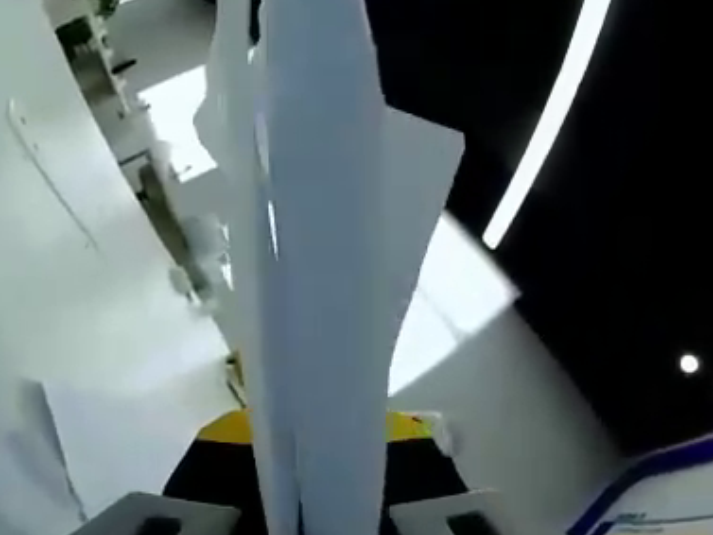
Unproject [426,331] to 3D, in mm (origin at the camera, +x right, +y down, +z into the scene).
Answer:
(485, 445, 2703)

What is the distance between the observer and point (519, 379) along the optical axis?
252.1 centimetres

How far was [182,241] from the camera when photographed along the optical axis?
248.4 cm

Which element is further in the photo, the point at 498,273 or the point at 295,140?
the point at 498,273

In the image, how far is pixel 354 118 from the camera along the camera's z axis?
0.059m

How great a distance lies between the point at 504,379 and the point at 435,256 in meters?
1.071

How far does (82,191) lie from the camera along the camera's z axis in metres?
0.481

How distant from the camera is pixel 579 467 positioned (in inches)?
85.38

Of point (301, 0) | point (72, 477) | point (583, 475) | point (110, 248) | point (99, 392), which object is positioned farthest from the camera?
point (583, 475)

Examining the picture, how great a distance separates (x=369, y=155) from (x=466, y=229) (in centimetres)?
325.9

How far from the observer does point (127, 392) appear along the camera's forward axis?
0.335 metres

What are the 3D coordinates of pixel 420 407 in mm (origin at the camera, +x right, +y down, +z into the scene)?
(423, 893, 2418)

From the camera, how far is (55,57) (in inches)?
21.77

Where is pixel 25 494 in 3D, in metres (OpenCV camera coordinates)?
(-0.145, 0.114, 0.114)

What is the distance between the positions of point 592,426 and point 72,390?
303.1 centimetres

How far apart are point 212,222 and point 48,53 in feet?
6.951

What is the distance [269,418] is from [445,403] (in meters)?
2.586

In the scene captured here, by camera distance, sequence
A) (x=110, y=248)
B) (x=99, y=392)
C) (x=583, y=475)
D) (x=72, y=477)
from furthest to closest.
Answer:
(x=583, y=475)
(x=110, y=248)
(x=99, y=392)
(x=72, y=477)

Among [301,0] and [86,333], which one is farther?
[86,333]

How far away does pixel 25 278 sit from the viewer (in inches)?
8.58

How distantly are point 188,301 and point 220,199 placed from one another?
204.8cm

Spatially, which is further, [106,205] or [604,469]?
[604,469]

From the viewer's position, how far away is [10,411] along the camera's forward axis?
0.451ft
